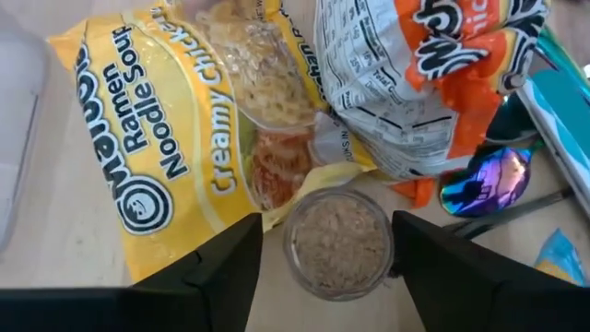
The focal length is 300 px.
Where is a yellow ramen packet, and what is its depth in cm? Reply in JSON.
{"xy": [176, 138], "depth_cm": 11.7}
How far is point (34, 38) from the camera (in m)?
0.186
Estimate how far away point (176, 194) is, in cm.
11.7
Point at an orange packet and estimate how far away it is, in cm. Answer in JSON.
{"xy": [433, 84], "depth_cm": 8.6}
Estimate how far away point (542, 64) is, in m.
0.155
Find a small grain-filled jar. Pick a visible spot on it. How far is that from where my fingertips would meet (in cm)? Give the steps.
Where the fingertips would meet: at (325, 221), depth: about 11.0 cm
Small grain-filled jar: at (338, 242), depth: about 9.7 cm
Ahead = object depth - fingertip depth = 9.7 - 11.0 = -1.3 cm
Right of the fingertips: about 0.3 cm
Down from the fingertips: about 0.5 cm
Total distance = sqrt(ahead^2 + right^2 + down^2) = sqrt((-1.3)^2 + 0.3^2 + 0.5^2) = 1.4 cm
